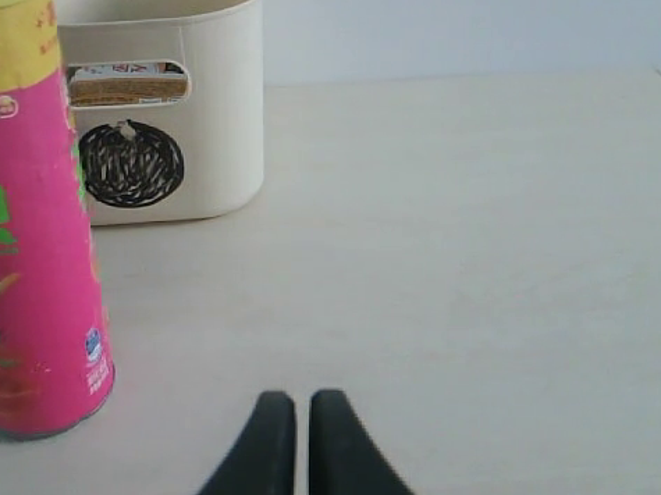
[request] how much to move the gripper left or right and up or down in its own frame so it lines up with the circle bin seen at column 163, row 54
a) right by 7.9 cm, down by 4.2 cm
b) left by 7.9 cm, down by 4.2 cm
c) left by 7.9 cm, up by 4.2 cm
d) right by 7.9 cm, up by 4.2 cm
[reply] c) left by 7.9 cm, up by 4.2 cm
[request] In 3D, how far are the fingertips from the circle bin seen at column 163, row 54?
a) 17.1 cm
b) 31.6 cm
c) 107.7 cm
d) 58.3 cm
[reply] b) 31.6 cm
